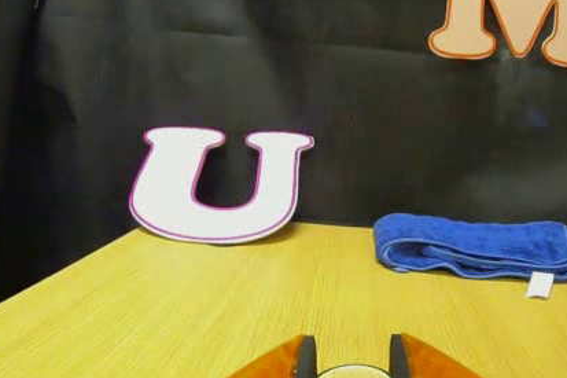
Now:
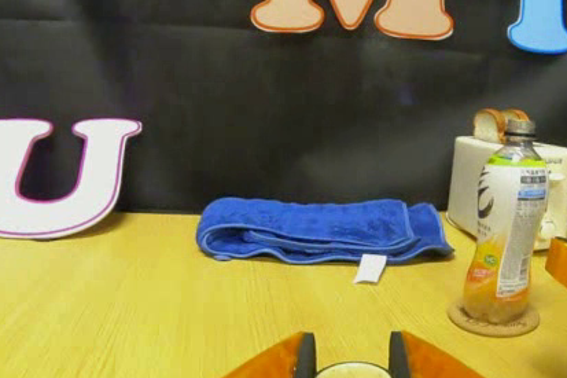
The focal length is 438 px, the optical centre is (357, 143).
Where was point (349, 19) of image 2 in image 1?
[519, 48]
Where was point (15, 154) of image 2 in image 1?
[190, 161]
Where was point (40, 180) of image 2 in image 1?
[214, 188]
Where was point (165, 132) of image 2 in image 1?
[338, 148]
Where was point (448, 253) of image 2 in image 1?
out of view
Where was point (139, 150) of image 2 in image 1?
[312, 163]
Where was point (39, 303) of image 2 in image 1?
[225, 304]
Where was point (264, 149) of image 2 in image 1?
[433, 168]
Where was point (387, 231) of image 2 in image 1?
[551, 251]
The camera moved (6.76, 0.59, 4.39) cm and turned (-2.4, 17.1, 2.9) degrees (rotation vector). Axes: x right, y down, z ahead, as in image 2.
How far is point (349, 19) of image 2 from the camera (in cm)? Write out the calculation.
In image 1: (519, 48)
Lens distortion: too large to triangulate
Depth ~ 72.4 cm
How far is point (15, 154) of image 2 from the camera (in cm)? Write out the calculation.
In image 1: (190, 161)
Lens distortion: too large to triangulate
Depth ~ 58.2 cm
